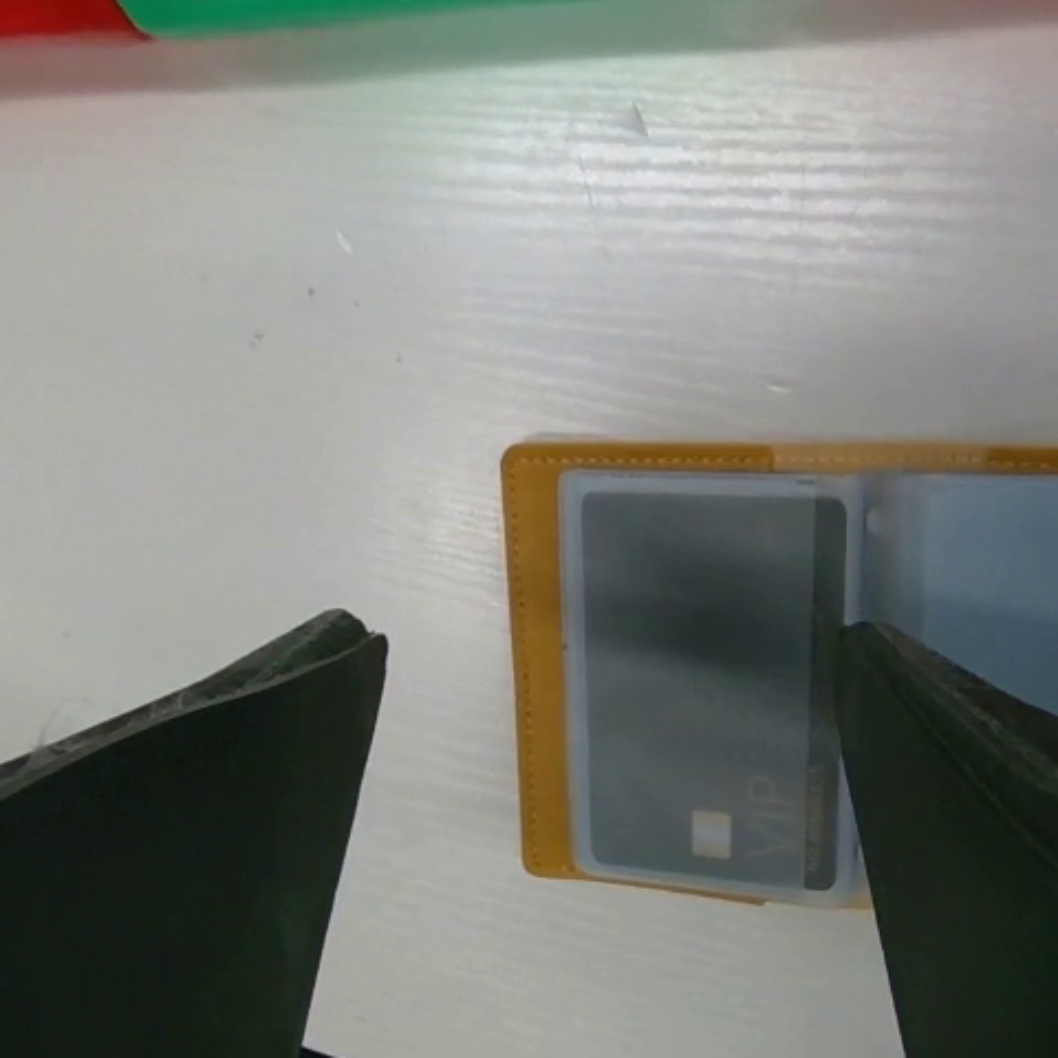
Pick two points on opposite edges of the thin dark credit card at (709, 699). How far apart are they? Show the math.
True size: about 8.5 cm
Opposite edges: (705, 875), (715, 496)
Apparent size = sqrt((715 - 705)^2 + (875 - 496)^2) = 379 px
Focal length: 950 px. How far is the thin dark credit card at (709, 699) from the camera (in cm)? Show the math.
Distance from the camera = focal length * true size / apparent size = 950 * 8.5 / 379 = 21.3 cm
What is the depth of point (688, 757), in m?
0.209
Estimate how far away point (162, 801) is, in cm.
8.0
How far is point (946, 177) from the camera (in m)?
0.179
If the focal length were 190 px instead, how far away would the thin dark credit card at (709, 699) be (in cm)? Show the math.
Distance from the camera = focal length * true size / apparent size = 190 * 8.5 / 379 = 4.3 cm
